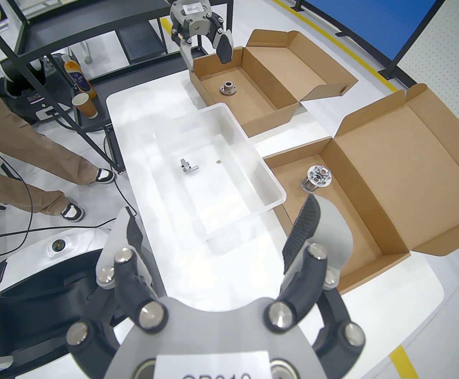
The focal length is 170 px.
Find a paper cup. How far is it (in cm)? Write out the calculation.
Pixel: (86, 106)
Edges: (76, 95), (96, 115)
Apparent size = √((96 − 76)² + (115 − 95)²) = 28 px
Physical size ≈ 11.9 cm
Distance = focal length × physical size / apparent size = 170 × 11.9 / 28 = 72.2 cm
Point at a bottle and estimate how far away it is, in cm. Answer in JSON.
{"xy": [72, 73], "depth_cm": 73.4}
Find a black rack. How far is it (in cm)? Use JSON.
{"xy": [54, 26], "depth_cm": 51.2}
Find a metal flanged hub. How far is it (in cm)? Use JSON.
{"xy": [226, 88], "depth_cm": 56.7}
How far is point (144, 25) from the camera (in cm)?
164.2
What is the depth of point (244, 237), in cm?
40.4
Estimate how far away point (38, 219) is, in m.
1.00
